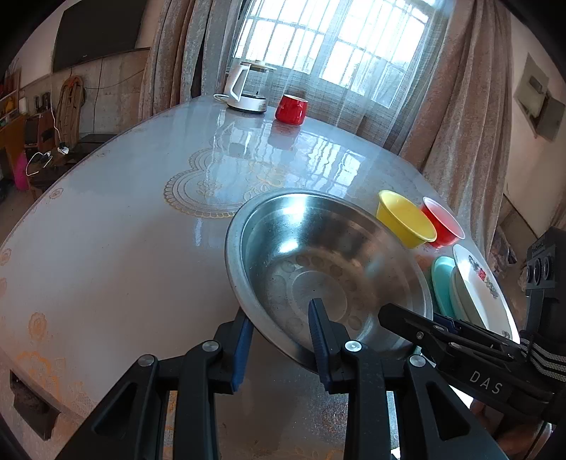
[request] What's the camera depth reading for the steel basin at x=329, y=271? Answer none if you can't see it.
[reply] about 206 millimeters
